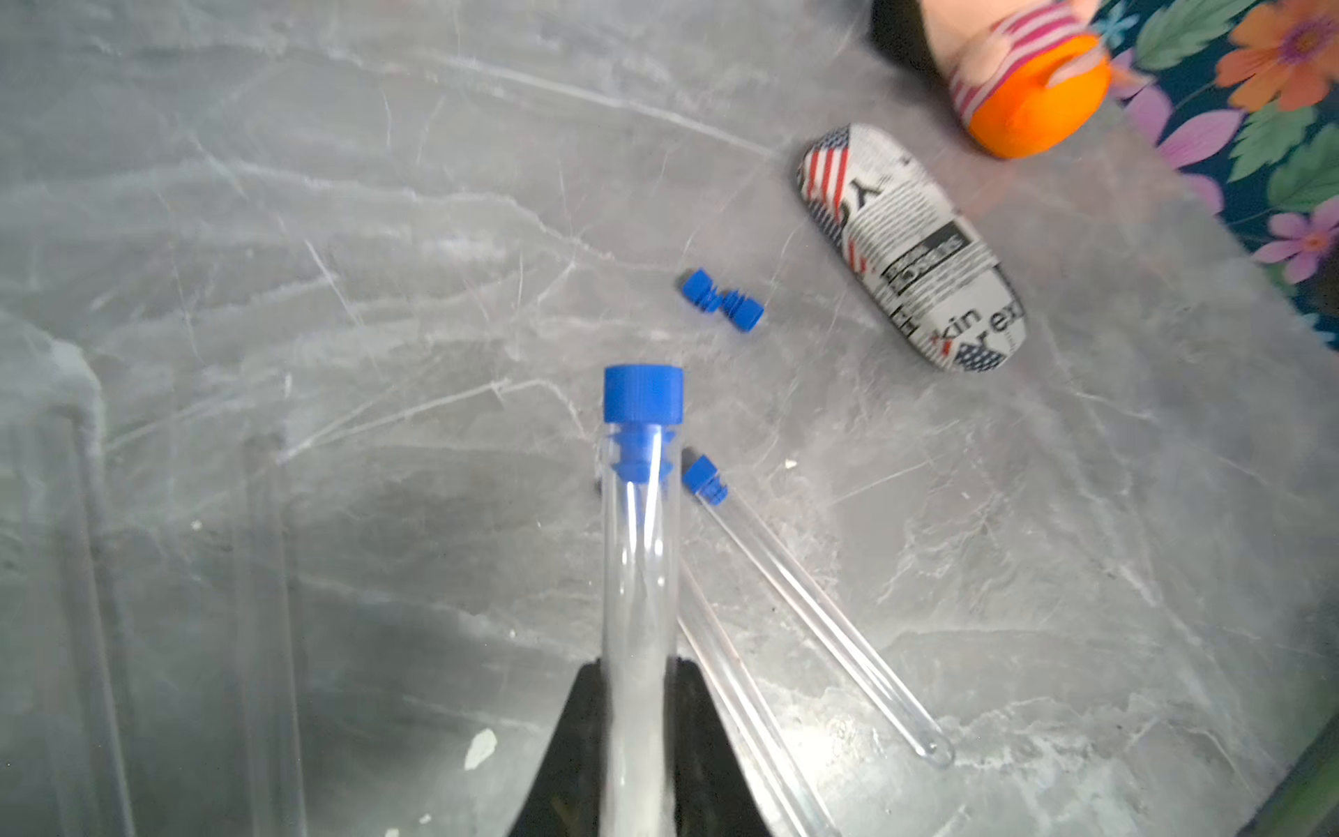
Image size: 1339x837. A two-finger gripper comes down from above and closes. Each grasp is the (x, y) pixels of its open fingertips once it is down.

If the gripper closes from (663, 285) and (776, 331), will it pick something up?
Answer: Yes

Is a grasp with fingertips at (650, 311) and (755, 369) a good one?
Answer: No

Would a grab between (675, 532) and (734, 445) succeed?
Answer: Yes

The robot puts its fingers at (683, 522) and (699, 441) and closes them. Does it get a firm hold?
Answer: Yes

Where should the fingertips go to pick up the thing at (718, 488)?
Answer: [[678, 513], [728, 457]]

